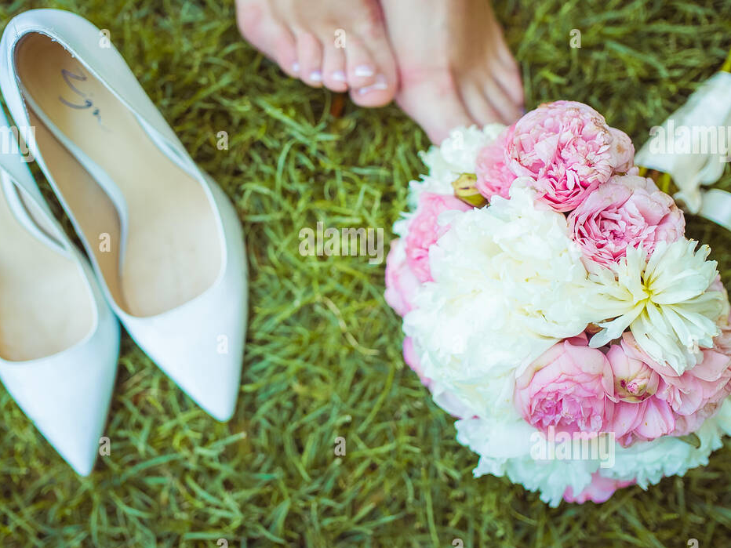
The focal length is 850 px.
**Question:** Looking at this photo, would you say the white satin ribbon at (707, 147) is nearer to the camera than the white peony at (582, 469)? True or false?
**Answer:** false

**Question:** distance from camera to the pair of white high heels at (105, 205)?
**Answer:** approx. 51.4 centimetres

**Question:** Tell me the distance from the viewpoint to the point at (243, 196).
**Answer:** approx. 52.8 centimetres

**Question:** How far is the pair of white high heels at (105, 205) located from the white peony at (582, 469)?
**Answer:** approx. 31.2 centimetres

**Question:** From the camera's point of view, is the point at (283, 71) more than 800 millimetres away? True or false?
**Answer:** false

